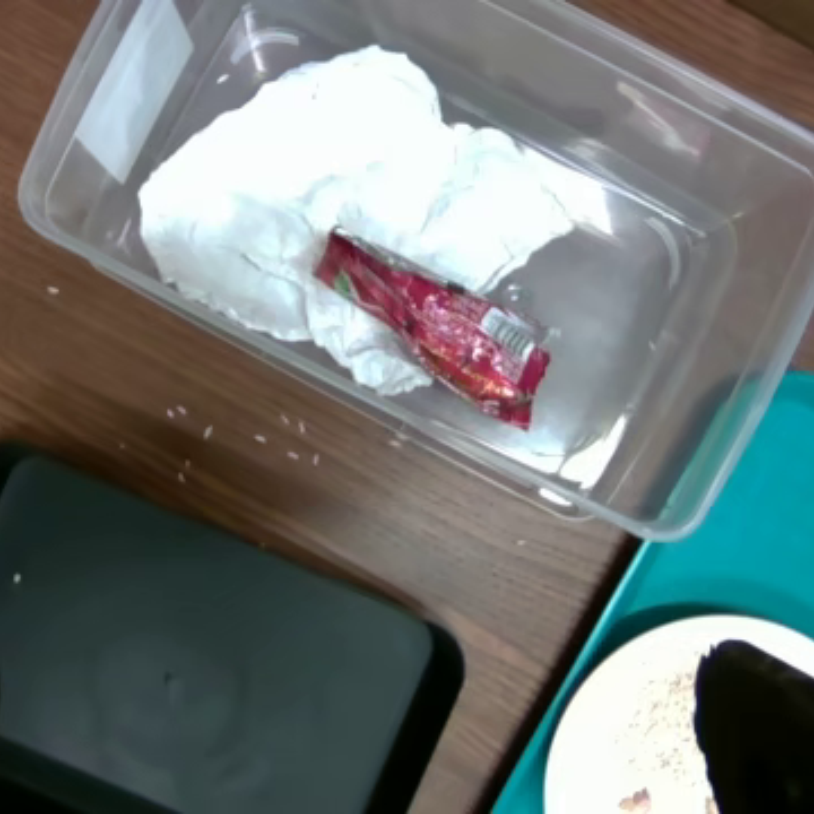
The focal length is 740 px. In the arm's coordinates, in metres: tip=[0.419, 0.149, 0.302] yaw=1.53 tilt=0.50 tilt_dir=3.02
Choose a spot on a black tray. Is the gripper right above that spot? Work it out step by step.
Black tray: at (170, 659)
Where the gripper would land: (325, 497)
Error right in the image ≈ -0.082 m
Error up in the image ≈ -0.088 m
Image right, in the arm's axes = (cos(yaw), sin(yaw)) = (cos(1.53), sin(1.53)) = (0.041, 0.999)
Image up, in the arm's axes = (-sin(yaw), cos(yaw)) = (-0.999, 0.041)
Move = error right × image right + error up × image up = -0.082 × (0.041, 0.999) + (-0.088) × (-0.999, 0.041) = (0.085, -0.086) m
Target = tip + move = (0.419, 0.149) + (0.085, -0.086) = (0.504, 0.063) m
Distance to move = √(0.085² + (-0.086)²) = 0.121 m
Lined up (within 0.02 m)? 0.121 ≥ 0.02, so no
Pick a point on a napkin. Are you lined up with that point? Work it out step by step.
Napkin: at (306, 215)
Where the gripper would land: (325, 497)
Error right in the image ≈ -0.013 m
Error up in the image ≈ 0.147 m
Image right, in the arm's axes = (cos(yaw), sin(yaw)) = (cos(1.53), sin(1.53)) = (0.041, 0.999)
Image up, in the arm's axes = (-sin(yaw), cos(yaw)) = (-0.999, 0.041)
Move = error right × image right + error up × image up = -0.013 × (0.041, 0.999) + 0.147 × (-0.999, 0.041) = (-0.147, -0.007) m
Target = tip + move = (0.419, 0.149) + (-0.147, -0.007) = (0.272, 0.142) m
Distance to move = √((-0.147)² + (-0.007)²) = 0.147 m
Lined up (within 0.02 m)? 0.147 ≥ 0.02, so no
